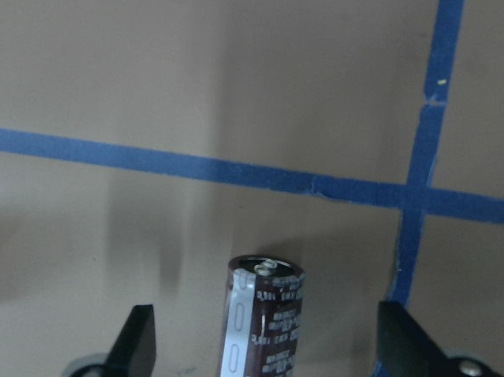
### Give me the depth of the capacitor at (264, 322). Round it. Don't use digits.
Six inches

